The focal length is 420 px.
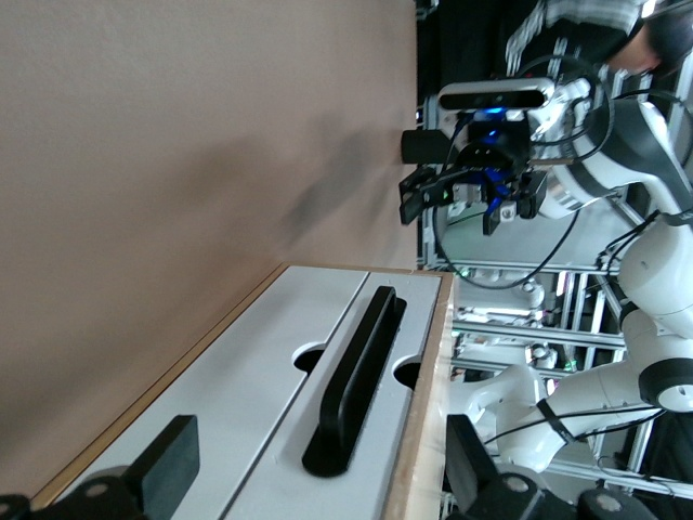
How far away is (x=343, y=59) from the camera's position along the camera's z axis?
27.51 inches

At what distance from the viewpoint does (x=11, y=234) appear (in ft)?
0.717

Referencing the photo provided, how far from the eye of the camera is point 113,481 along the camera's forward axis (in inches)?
4.23

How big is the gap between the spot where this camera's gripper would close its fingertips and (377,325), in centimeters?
17.2

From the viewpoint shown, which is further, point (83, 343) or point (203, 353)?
point (203, 353)

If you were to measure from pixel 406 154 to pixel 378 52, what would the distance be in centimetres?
33.9

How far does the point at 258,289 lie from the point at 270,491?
9.98 inches

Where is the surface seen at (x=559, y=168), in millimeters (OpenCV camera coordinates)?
(288, -133, 574)

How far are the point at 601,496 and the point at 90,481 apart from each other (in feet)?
0.408

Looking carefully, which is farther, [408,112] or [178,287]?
[408,112]

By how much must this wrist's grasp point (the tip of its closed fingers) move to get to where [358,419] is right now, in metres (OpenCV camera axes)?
(0.016, 0.040, 0.113)

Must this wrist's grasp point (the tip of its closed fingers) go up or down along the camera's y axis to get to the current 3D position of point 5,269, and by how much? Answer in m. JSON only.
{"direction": "up", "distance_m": 0.060}

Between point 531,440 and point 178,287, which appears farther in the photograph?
point 531,440

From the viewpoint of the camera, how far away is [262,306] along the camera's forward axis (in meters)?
0.437

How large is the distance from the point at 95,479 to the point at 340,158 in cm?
65.0

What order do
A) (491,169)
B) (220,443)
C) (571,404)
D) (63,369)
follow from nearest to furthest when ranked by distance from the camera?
1. (63,369)
2. (220,443)
3. (491,169)
4. (571,404)

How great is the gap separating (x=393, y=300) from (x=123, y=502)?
30.7 centimetres

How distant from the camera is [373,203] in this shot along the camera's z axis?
37.15 inches

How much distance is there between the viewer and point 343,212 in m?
0.747

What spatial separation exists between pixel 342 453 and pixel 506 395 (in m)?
0.809

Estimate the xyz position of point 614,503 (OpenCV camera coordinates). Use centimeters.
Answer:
(5.9, 5.3, 9.3)

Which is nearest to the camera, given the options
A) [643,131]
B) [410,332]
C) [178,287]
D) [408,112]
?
[178,287]

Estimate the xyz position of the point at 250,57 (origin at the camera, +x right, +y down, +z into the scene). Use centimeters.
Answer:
(-10.1, -21.1, 42.5)

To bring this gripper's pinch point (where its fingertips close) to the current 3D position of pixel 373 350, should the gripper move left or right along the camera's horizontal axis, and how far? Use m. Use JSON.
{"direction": "right", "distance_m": 0.029}

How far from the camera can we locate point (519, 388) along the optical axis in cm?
94.6

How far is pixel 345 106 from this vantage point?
2.360 ft

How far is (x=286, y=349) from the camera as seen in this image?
1.206 feet
